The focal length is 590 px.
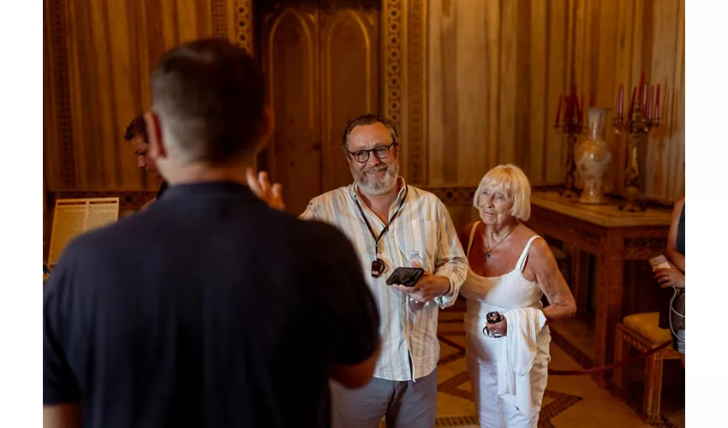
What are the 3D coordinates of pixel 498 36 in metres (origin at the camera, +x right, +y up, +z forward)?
(1.34, 1.76, 5.85)

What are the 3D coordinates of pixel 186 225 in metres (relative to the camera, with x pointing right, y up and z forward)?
(-0.28, -0.02, 0.92)

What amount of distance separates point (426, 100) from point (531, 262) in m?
3.76

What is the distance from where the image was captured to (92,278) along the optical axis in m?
0.90

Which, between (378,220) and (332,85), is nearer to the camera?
(378,220)

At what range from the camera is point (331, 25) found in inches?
243

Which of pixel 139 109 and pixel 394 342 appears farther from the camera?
pixel 139 109

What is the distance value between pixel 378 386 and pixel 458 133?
4.24 m

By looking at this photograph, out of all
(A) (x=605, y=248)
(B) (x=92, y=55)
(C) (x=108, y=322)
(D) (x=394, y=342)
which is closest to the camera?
(C) (x=108, y=322)

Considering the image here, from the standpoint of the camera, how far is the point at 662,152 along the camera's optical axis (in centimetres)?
444

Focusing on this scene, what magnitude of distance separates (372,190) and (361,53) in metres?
4.25

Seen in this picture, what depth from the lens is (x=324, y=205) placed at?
7.50 feet

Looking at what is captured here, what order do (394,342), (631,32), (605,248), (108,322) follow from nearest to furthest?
(108,322)
(394,342)
(605,248)
(631,32)

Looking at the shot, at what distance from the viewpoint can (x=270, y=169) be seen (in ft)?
20.9

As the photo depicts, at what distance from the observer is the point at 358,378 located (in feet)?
3.72

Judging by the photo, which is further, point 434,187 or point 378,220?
point 434,187

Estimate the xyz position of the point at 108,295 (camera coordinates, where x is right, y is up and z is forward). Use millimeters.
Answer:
(-390, -125, 898)

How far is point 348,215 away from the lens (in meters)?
2.24

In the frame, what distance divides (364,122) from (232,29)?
405cm

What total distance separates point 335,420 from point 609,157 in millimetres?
3360

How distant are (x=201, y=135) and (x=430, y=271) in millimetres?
1412

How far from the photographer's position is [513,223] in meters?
2.57

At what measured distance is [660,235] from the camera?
3822 mm
